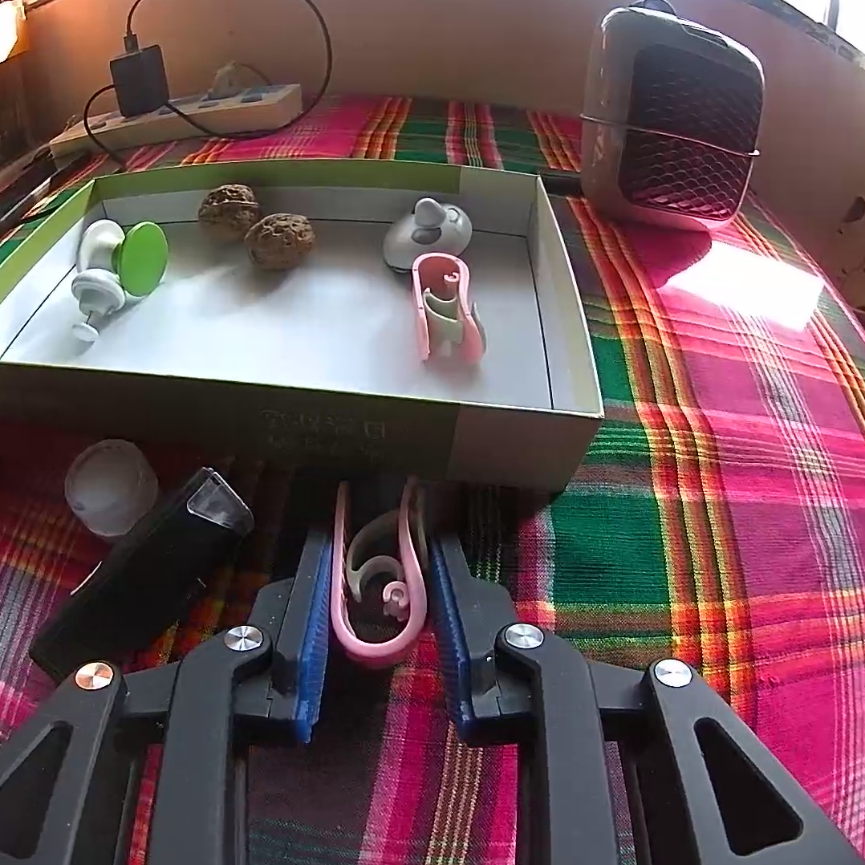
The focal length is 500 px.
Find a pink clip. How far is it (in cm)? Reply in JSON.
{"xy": [440, 278], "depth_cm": 18.5}
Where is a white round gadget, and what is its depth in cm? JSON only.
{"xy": [435, 227], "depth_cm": 19.2}
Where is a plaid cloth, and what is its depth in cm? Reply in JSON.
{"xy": [756, 520], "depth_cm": 12.9}
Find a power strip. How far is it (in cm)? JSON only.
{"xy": [265, 107], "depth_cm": 33.9}
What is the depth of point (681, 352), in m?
0.179
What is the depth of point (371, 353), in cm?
17.6
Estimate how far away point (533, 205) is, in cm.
20.8
